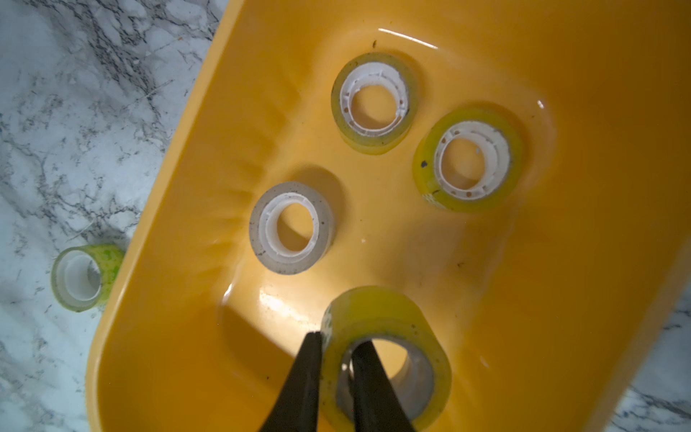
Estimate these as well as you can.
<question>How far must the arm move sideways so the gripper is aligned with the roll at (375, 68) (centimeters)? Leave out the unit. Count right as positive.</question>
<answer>1.8</answer>
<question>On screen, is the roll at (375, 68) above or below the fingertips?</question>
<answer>above</answer>
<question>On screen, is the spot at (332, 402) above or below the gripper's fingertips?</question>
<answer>below</answer>
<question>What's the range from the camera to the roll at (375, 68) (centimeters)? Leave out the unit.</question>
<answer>12.6</answer>
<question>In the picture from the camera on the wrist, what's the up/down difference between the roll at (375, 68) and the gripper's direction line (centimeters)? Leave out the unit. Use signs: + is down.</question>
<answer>-9.4</answer>
